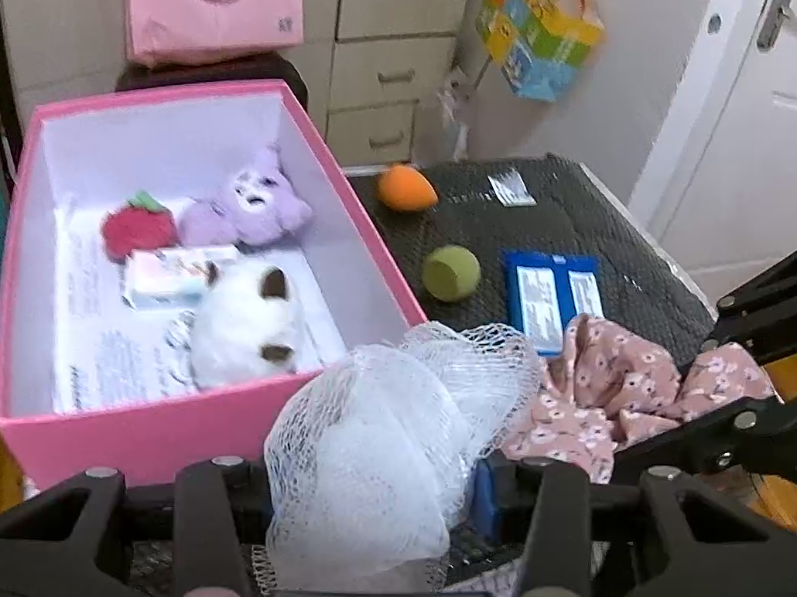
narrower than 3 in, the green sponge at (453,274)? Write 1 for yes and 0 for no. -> 1
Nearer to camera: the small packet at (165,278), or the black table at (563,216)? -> The small packet is the nearer one.
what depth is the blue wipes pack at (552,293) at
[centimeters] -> I'd say 44.8 cm.
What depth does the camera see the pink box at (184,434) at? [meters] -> Roughly 0.239 m from the viewpoint.
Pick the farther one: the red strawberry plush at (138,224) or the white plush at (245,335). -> The red strawberry plush is the farther one.
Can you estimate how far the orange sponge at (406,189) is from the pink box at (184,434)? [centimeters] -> It's about 32.5 cm.
